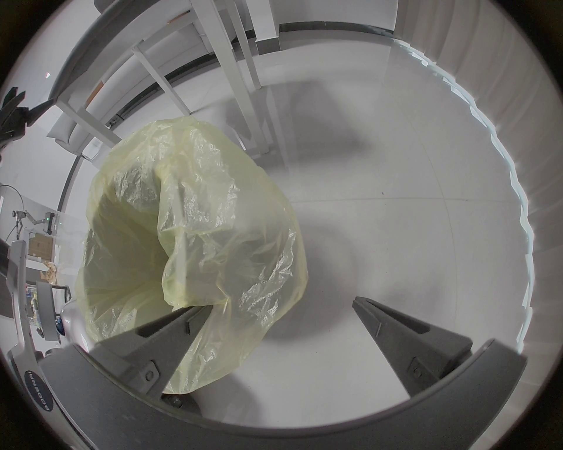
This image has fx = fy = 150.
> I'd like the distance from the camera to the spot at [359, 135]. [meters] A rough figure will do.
0.35 meters
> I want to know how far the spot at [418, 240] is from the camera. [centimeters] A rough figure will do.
26 centimeters
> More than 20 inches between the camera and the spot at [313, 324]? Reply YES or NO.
NO
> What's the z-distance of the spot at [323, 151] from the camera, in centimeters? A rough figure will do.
35 centimeters
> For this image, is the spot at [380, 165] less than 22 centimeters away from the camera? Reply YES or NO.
NO
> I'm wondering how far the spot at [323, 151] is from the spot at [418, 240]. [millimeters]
308 millimeters
